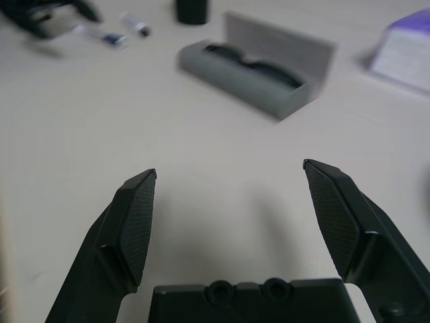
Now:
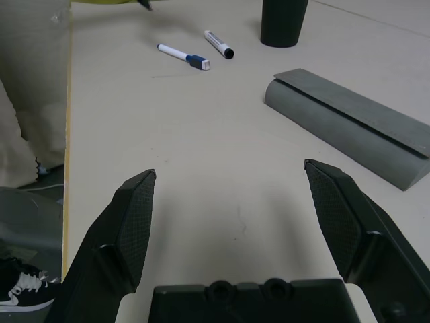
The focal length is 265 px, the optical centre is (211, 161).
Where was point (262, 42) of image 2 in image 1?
[178, 20]
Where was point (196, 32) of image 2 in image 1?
[113, 14]
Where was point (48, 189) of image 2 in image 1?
out of view
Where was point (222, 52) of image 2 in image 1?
[138, 30]
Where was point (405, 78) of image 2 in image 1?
hidden
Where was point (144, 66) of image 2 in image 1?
[59, 48]
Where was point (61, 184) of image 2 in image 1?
out of view
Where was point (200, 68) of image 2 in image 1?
[117, 47]
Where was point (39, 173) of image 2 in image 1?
out of view
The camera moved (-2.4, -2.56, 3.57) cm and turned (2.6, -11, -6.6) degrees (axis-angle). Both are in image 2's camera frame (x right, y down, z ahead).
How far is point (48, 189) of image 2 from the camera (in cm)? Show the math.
Same point in image 1: out of view, so can't triangulate
Depth ≈ 103.2 cm
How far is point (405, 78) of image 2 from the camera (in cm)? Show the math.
Same point in image 1: hidden, so can't triangulate
Depth ≈ 30.9 cm
